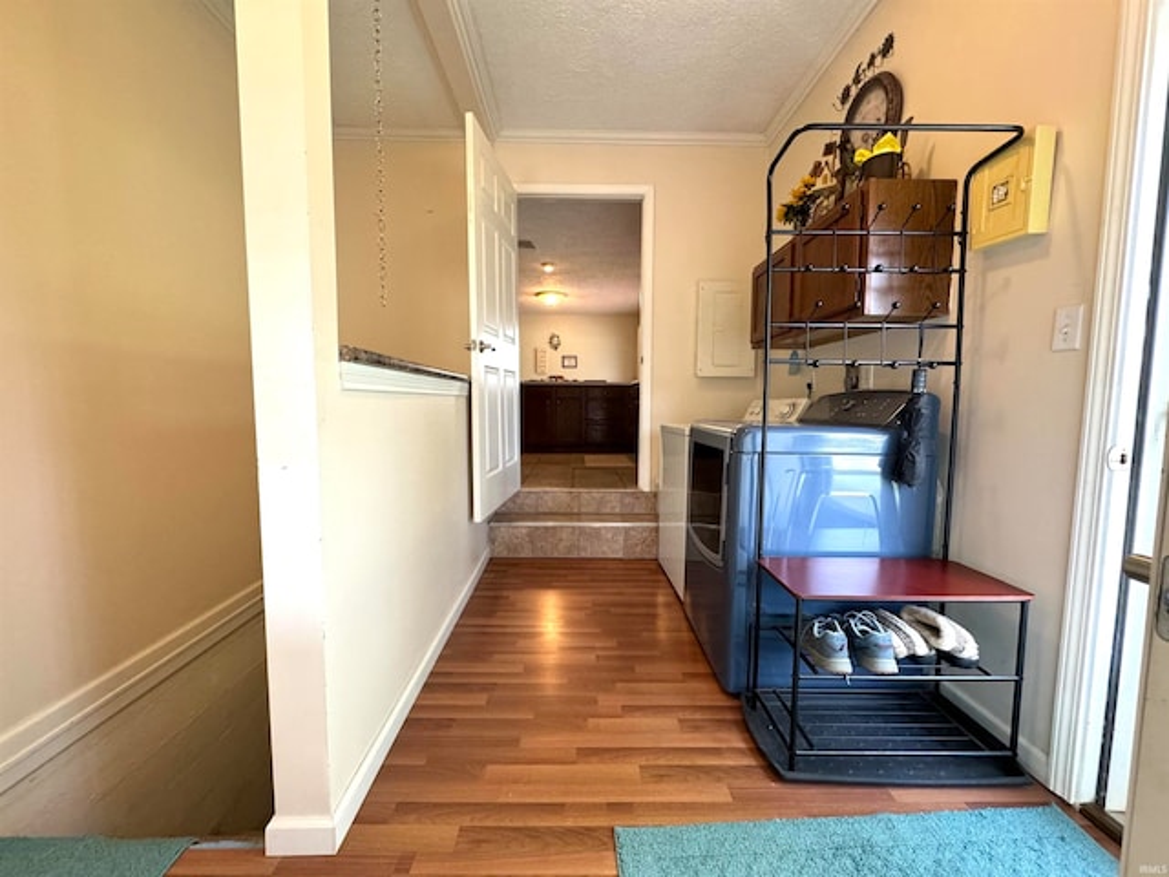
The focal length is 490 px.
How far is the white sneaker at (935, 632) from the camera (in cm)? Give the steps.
Opposite edges: (901, 608), (979, 660)
Physical size parallel to the image plane ~ 24.7 cm
Size in pixels = sqrt((979 - 901)**2 + (660 - 608)**2) = 94 px
Depth = focal length * physical size / size in pixels = 490 * 24.7 / 94 = 128.8 cm
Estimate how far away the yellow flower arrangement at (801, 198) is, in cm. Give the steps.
Opposite edges: (813, 175), (787, 226)
Physical size parallel to the image plane ~ 24.8 cm
Size in pixels = sqrt((813 - 787)**2 + (226 - 175)**2) = 57 px
Depth = focal length * physical size / size in pixels = 490 * 24.8 / 57 = 213.2 cm
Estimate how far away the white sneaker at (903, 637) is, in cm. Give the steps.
Opposite edges: (873, 611), (934, 656)
Physical size parallel to the image plane ~ 20.2 cm
Size in pixels = sqrt((934 - 873)**2 + (656 - 611)**2) = 76 px
Depth = focal length * physical size / size in pixels = 490 * 20.2 / 76 = 130.2 cm
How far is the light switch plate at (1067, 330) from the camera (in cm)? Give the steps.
Opposite edges: (1070, 305), (1066, 351)
Physical size parallel to the image plane ~ 11.6 cm
Size in pixels = sqrt((1070 - 1066)**2 + (351 - 305)**2) = 46 px
Depth = focal length * physical size / size in pixels = 490 * 11.6 / 46 = 123.6 cm
